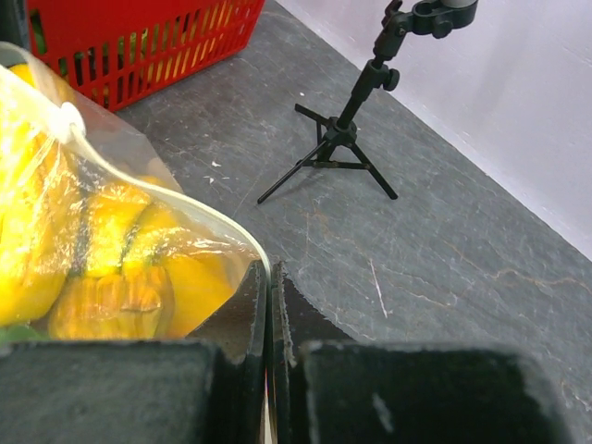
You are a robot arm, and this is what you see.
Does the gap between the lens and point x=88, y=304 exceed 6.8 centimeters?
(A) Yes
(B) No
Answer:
A
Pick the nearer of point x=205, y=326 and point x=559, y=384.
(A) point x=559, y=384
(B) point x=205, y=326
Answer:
B
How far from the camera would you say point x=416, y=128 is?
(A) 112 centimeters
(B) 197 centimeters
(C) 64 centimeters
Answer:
C
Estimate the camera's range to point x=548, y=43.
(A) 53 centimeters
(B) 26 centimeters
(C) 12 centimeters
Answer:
A
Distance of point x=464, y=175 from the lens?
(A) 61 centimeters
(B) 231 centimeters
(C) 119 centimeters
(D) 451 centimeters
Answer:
A
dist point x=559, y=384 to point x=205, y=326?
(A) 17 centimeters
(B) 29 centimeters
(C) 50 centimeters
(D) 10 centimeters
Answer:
C
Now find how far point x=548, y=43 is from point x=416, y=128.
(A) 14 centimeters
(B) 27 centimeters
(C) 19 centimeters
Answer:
C
